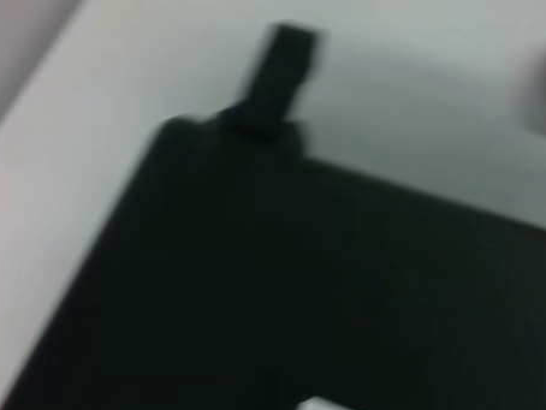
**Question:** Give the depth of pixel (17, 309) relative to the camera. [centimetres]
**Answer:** 50.5

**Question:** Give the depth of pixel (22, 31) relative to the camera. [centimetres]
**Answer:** 55.0

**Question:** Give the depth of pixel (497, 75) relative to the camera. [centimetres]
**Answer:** 50.8

